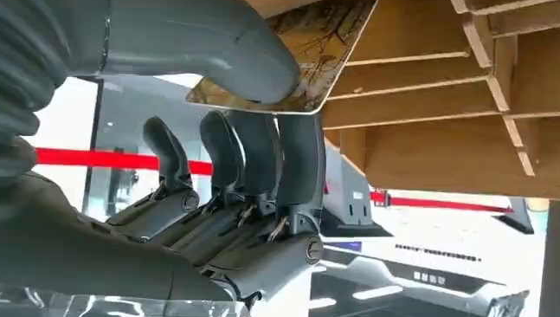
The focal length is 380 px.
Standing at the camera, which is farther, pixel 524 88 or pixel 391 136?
pixel 391 136

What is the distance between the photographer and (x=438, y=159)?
8.38 inches

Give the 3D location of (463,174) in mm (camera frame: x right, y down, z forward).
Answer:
(101, 9, 201)

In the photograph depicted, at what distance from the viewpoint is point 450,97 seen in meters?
0.16

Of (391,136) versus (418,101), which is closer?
(418,101)

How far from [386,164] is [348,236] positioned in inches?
50.88

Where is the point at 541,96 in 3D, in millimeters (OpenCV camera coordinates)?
(99, -24, 138)

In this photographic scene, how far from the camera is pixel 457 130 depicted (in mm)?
209

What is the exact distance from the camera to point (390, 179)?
0.23 m

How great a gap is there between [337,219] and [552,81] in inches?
54.90

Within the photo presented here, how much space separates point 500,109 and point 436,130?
0.07 meters

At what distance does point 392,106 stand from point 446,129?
5.3 cm

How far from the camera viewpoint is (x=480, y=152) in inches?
7.75

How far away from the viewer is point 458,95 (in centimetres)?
15.9

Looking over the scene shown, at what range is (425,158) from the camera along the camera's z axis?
0.717ft

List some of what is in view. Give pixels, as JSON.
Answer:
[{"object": "patterned card", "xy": [318, 48]}]

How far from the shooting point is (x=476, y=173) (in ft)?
0.64
